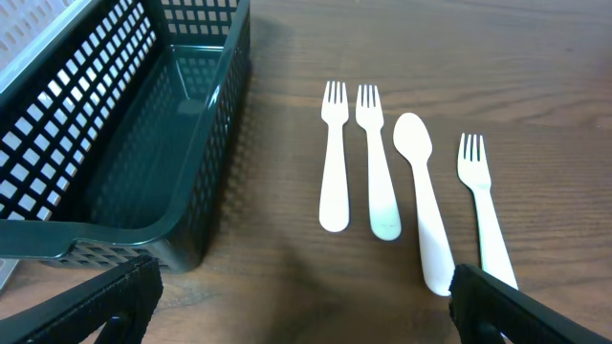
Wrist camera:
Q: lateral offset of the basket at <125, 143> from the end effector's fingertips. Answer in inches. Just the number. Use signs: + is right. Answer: -6
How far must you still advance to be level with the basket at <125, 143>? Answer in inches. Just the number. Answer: 7
